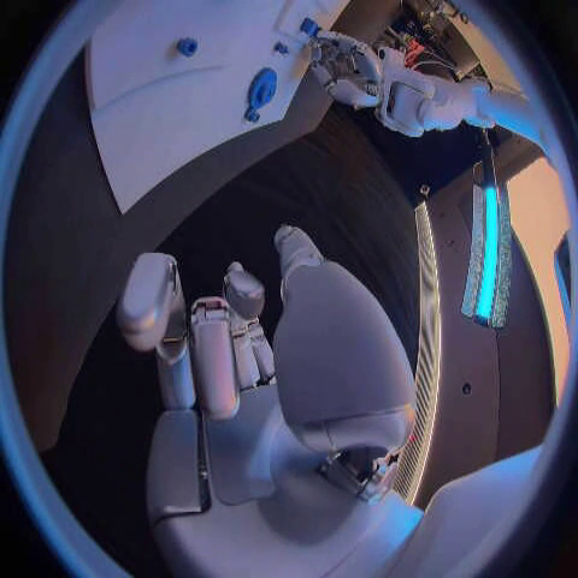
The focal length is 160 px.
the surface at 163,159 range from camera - 5.6 inches
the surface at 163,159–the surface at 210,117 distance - 3.1 inches
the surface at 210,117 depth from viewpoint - 6.4 inches
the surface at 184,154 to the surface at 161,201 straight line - 2.7 inches
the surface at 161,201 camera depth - 7.6 inches
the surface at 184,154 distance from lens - 6.8 inches
